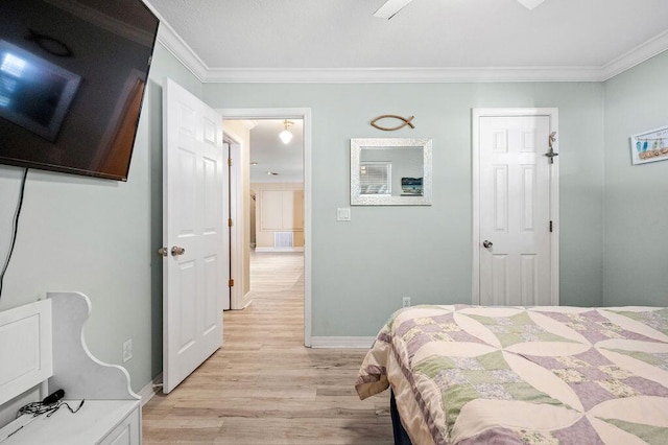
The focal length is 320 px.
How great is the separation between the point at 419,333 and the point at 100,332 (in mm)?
1643

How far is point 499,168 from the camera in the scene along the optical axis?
2826mm

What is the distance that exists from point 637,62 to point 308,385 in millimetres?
3555

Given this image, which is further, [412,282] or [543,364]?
[412,282]

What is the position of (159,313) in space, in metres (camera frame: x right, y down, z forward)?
(-1.23, 0.64, 2.22)

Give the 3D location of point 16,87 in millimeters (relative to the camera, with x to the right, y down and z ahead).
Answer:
(-1040, -442, 1031)

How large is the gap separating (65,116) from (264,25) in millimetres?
1410

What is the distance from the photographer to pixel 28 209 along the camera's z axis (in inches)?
49.9

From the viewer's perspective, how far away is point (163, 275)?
210 centimetres

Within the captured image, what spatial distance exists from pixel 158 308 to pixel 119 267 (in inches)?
20.4

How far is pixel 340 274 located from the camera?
9.36 feet

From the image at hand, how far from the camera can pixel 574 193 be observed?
9.27ft

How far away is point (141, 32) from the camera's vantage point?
1573 millimetres

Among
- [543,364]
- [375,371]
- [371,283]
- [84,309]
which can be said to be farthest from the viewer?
[371,283]

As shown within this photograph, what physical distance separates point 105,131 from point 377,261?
7.08 ft

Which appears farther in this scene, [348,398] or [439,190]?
[439,190]

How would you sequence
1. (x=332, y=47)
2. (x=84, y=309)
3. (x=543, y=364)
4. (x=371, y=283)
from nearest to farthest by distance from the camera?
(x=543, y=364) < (x=84, y=309) < (x=332, y=47) < (x=371, y=283)

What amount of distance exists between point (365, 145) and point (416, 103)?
0.60m

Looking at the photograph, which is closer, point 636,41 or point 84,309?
point 84,309

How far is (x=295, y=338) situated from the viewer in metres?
3.02

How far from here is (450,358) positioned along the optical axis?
1073 mm

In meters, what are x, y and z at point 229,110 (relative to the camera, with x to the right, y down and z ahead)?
(-0.95, -1.01, 2.85)

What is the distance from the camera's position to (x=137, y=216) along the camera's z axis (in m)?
1.98
